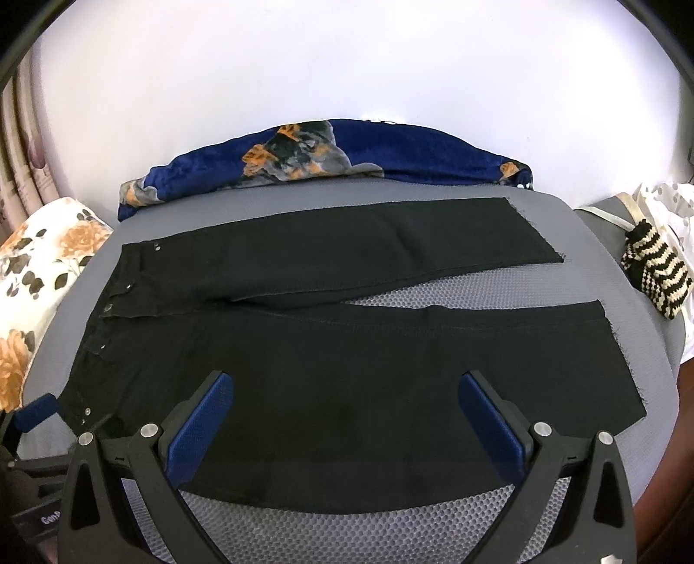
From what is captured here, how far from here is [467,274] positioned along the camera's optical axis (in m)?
0.318

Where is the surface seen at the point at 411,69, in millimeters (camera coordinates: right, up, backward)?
(138, 472, -400)

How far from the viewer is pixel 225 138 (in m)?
0.513

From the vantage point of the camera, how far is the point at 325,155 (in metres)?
0.468

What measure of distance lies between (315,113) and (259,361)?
0.515 metres

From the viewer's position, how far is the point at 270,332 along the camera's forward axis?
0.270m

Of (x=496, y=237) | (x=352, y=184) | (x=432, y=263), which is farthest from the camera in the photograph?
(x=352, y=184)

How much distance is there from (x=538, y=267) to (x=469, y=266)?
125 mm

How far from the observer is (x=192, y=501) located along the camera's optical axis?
0.150m

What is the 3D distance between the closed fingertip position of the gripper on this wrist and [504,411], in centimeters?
7.7

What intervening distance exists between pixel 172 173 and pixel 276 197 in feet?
0.932

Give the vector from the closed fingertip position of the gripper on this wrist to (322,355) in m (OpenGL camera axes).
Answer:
(-0.023, -0.022, -0.121)

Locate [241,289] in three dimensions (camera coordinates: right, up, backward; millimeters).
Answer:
(-119, 6, -291)

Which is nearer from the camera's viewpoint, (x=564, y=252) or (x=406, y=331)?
(x=406, y=331)

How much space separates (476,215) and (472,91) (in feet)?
1.042

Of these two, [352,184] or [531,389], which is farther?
[352,184]

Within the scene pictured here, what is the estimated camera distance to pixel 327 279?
31.5cm

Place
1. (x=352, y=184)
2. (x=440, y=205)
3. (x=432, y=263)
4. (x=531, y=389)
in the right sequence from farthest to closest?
(x=352, y=184), (x=440, y=205), (x=432, y=263), (x=531, y=389)

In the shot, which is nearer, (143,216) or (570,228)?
(570,228)

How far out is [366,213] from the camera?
416 mm

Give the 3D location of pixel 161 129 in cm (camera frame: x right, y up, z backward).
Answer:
(-48.1, 43.0, -47.1)

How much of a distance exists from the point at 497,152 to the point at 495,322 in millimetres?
487

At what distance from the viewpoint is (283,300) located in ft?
0.954

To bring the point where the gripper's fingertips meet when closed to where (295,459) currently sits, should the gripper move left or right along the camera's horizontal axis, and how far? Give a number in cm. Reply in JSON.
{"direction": "left", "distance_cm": 4.2}

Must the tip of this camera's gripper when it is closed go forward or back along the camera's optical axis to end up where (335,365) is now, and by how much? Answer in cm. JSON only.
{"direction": "forward", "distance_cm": 11.4}

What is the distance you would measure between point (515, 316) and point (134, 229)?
0.749m

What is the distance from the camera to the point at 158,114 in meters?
0.440
